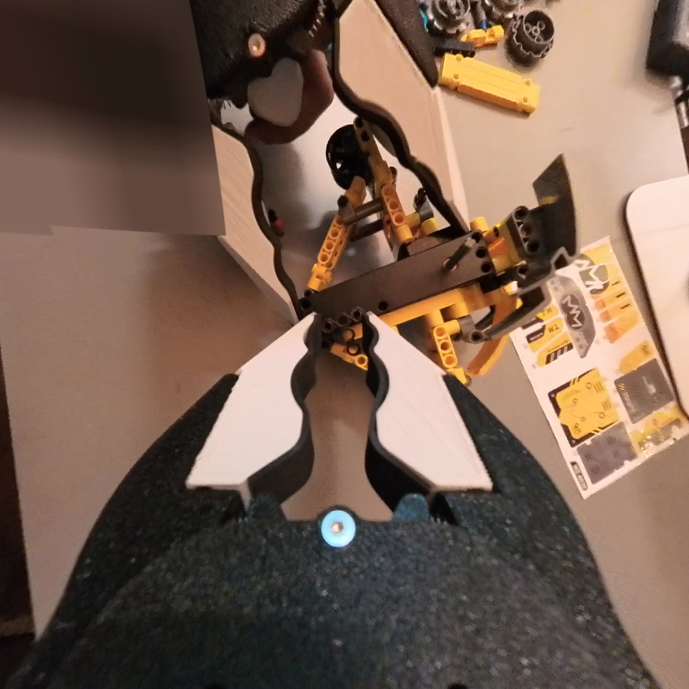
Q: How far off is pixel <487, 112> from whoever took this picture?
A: 9.8 inches.
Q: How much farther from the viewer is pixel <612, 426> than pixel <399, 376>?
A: Just about 6.2 inches.
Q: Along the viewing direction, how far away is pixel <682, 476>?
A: 10.2 inches from the camera.
